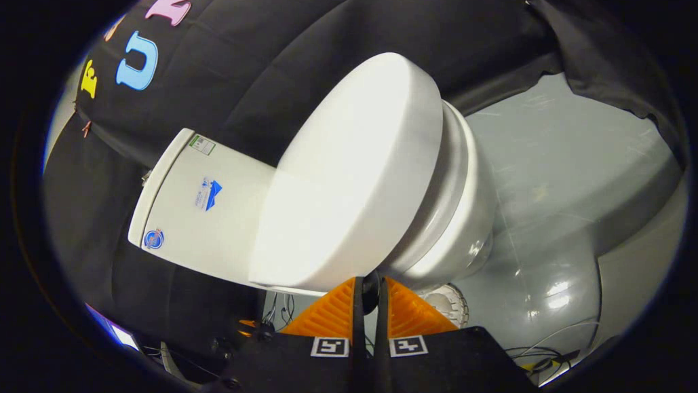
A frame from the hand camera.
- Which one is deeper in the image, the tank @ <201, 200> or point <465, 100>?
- point <465, 100>
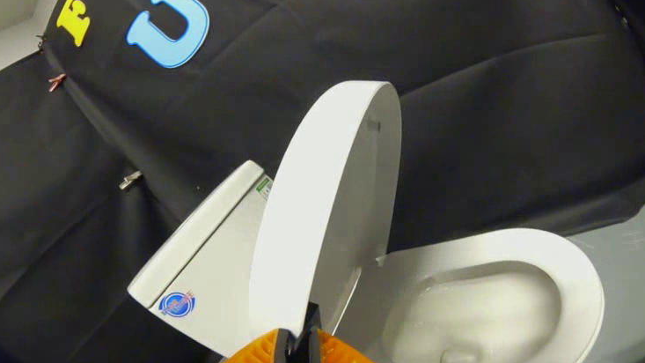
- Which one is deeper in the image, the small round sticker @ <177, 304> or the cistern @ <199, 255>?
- the cistern
